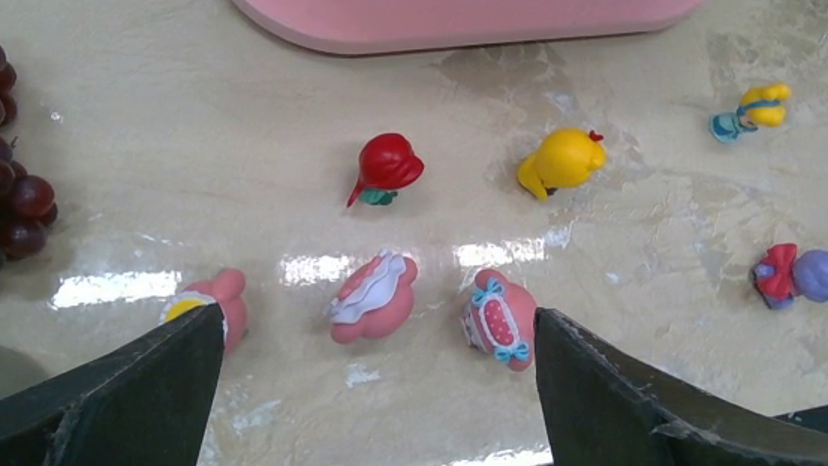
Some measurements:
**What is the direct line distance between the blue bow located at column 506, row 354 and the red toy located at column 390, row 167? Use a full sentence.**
From the blue bow located at column 506, row 354 to the red toy located at column 390, row 167 it is 4.7 inches.

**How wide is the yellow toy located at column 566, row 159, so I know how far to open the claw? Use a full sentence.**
The true width of the yellow toy located at column 566, row 159 is 1.4 inches.

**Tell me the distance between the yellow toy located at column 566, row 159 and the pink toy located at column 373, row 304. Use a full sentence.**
The 3D distance between the yellow toy located at column 566, row 159 and the pink toy located at column 373, row 304 comes to 5.9 inches.

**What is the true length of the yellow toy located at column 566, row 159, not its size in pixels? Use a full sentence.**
Lengthwise, the yellow toy located at column 566, row 159 comes in at around 2.2 inches.

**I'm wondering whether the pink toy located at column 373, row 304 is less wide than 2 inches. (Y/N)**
Y.

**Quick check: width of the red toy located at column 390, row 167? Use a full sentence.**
The red toy located at column 390, row 167 measures 1.2 inches across.

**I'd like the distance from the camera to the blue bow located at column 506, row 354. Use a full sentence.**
The camera is separated from the blue bow located at column 506, row 354 by 12.4 inches.

